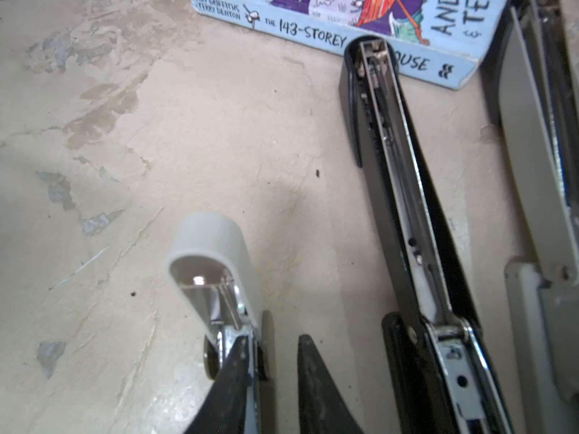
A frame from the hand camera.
**If a visual-servo error is the black stapler near (400, 180)'s pixel position minus the grey stapler near (539, 180)'s, does the x part of that error point right or left?
1: left
2: right**
1: left

**Of the statements the small white stapler near (211, 259) is nearer or the black stapler near (400, 180) is nearer, regarding closeness to the lens, which one holds?
1: the small white stapler is nearer
2: the black stapler is nearer**
1: the small white stapler is nearer

**Suppose someone at the camera is told the small white stapler near (211, 259) is rightward of the grey stapler near (539, 180). Were they told the truth?
1: yes
2: no**
2: no

**Which way should the gripper move sideways to bump into the black stapler near (400, 180), left or right, from the camera's view?
1: right
2: left**
1: right

**In a depth visualization where nearer surfaces are drawn brighter, which would appear darker, the grey stapler near (539, 180) or the small white stapler near (211, 259)?
1: the grey stapler
2: the small white stapler**
1: the grey stapler

